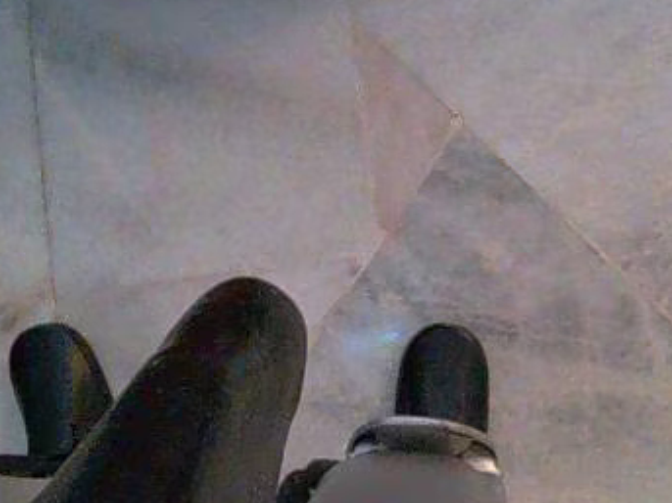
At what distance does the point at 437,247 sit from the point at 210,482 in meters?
0.56

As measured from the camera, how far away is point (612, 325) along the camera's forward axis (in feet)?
1.96

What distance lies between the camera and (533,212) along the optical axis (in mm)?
611

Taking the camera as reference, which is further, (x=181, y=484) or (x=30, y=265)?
(x=30, y=265)

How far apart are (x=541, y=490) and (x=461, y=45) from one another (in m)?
0.35

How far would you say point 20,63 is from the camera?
2.242ft

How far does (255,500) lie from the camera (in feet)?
0.27

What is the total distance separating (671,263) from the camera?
0.59 metres

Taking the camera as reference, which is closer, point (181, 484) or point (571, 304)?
point (181, 484)

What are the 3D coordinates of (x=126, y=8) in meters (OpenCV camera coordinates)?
(-0.171, -0.200, 0.670)

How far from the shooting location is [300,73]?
64.5 cm

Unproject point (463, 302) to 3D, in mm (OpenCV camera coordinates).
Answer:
(100, 39, 616)

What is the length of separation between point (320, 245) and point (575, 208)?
0.665 ft

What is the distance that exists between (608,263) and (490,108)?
0.499ft

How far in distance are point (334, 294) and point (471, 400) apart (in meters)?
0.14

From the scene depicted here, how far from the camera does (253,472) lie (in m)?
0.08

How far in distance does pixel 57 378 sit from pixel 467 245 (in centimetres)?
33.5

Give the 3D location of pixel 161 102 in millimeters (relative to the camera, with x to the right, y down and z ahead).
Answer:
(-141, -122, 663)

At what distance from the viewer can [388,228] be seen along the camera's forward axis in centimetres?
62.9

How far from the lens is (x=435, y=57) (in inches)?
24.75

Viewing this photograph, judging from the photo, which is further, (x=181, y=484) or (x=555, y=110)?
(x=555, y=110)
